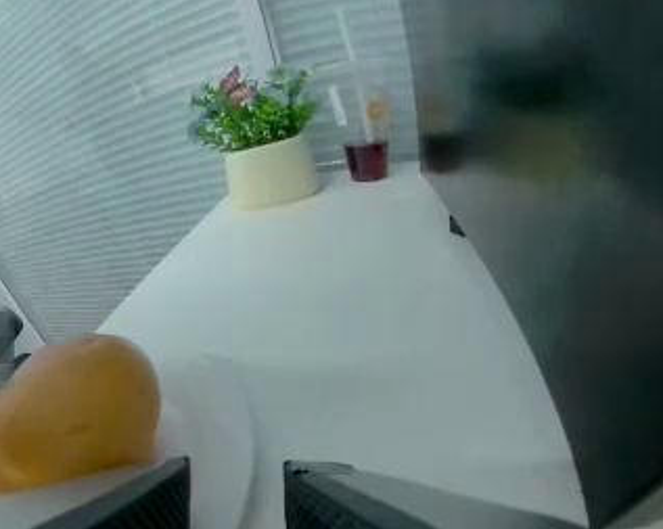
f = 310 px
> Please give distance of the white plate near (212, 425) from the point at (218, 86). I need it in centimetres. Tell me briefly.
The distance separating the white plate near (212, 425) and the point at (218, 86) is roughly 38.1 cm.
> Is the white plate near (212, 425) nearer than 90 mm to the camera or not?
No.
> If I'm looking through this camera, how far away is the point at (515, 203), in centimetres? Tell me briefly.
The point at (515, 203) appears at a camera distance of 13.7 cm.
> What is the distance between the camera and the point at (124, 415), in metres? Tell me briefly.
The distance from the camera to the point at (124, 415) is 0.080 m.
